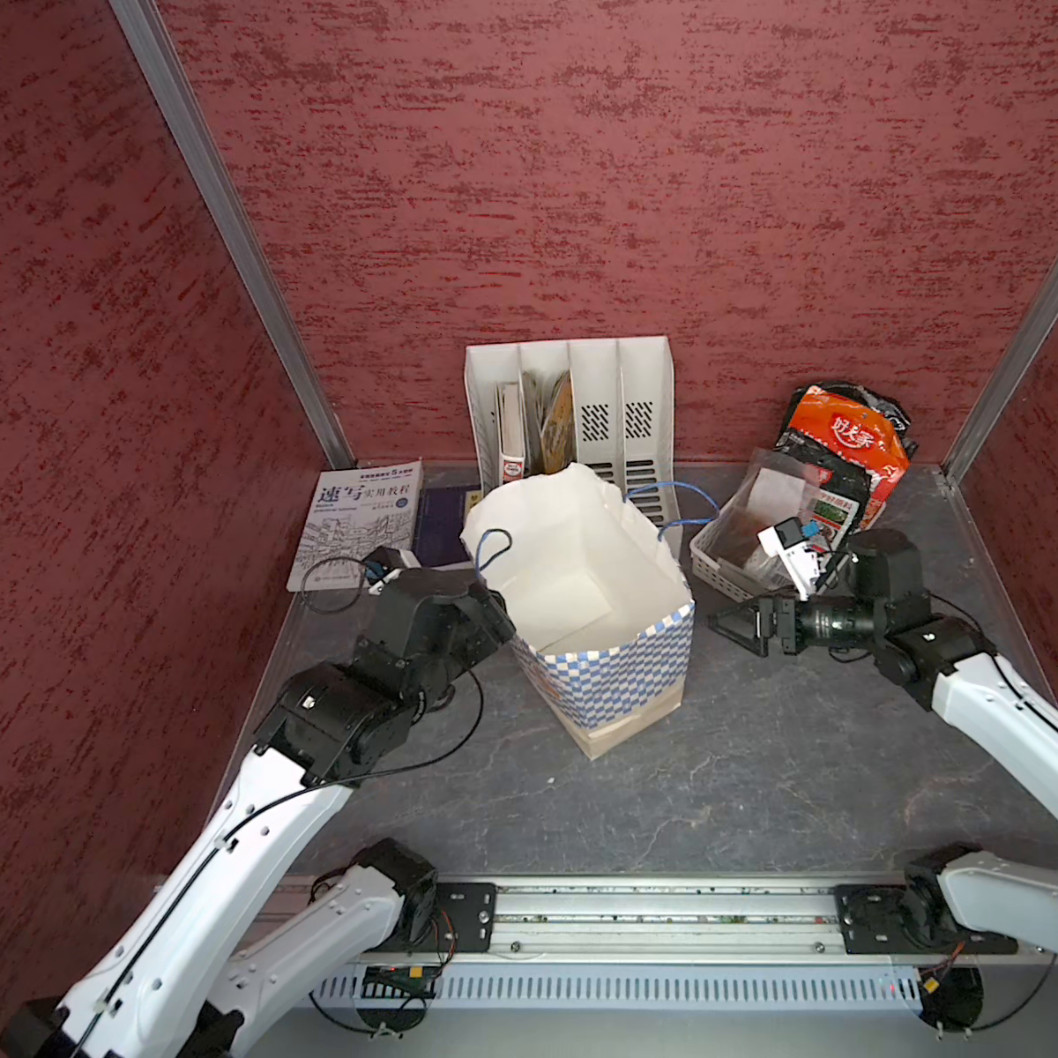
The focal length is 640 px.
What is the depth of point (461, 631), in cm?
61.9
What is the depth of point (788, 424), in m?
1.063
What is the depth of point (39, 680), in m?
0.616
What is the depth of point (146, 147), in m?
0.752
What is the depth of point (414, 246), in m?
0.937
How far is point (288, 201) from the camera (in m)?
0.888
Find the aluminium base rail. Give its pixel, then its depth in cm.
(531, 920), 76.6 cm
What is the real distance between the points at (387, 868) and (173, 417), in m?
0.599
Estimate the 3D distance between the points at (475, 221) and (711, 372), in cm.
44.5
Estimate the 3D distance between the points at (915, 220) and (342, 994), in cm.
121.5
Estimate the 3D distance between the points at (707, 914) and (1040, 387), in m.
0.936
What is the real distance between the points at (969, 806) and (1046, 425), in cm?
59.9
